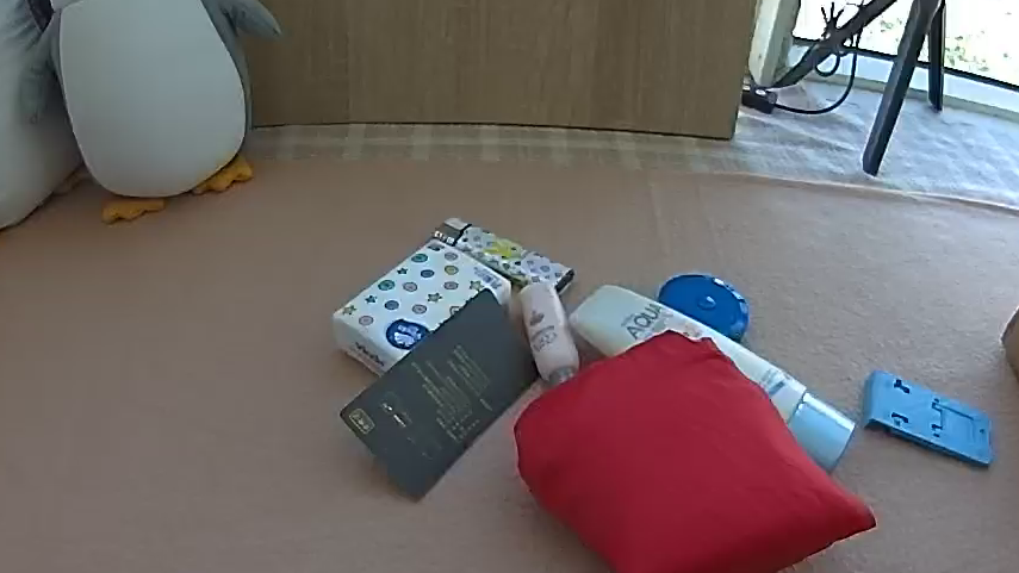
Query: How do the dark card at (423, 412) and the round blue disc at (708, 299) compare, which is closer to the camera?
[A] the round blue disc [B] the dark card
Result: B
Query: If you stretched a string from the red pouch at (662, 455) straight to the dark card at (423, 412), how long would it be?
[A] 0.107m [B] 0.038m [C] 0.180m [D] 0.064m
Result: A
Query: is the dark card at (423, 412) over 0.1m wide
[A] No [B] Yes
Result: A
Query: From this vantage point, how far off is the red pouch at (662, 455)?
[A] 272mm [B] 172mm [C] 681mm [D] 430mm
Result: A
